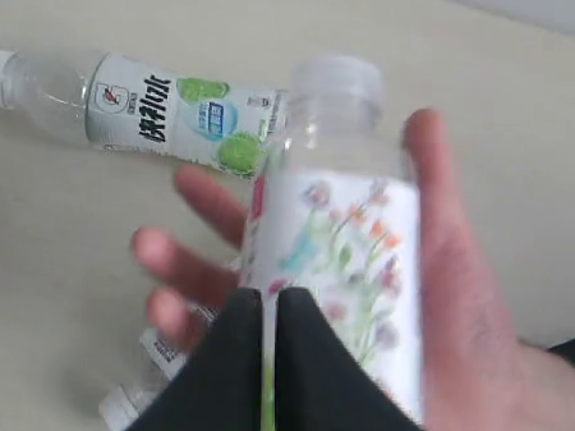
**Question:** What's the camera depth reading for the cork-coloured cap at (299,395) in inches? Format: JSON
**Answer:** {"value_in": null}

